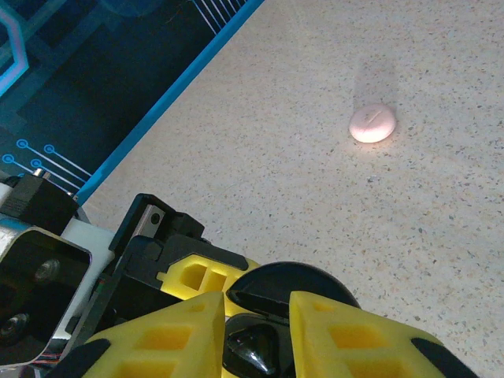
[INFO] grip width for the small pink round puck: 0.048m
